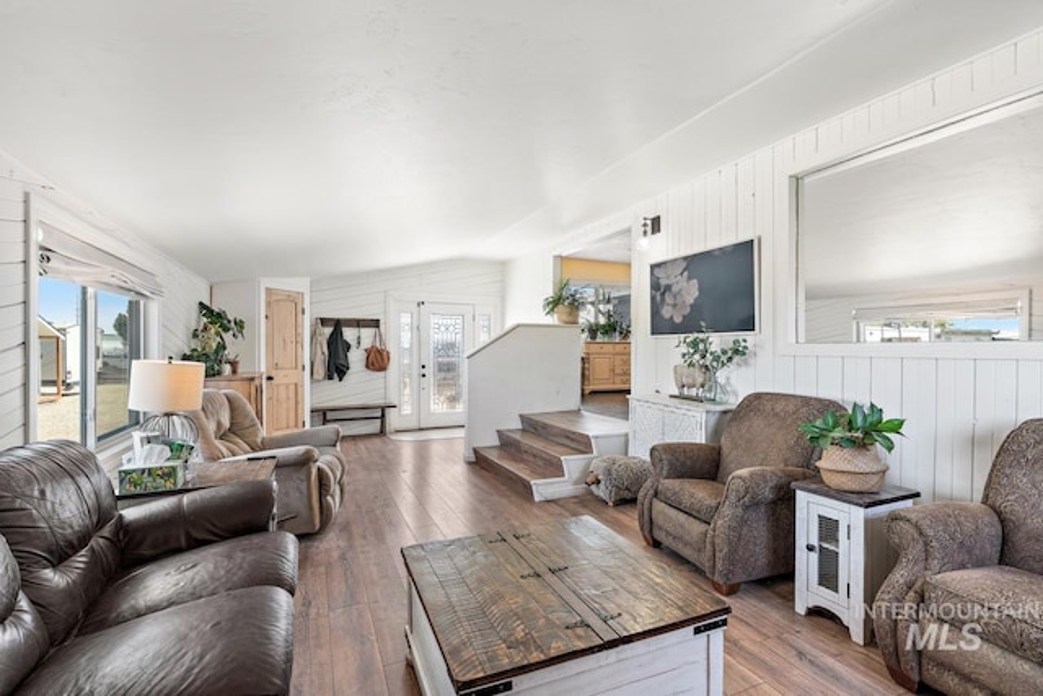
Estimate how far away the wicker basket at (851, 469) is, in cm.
219.5
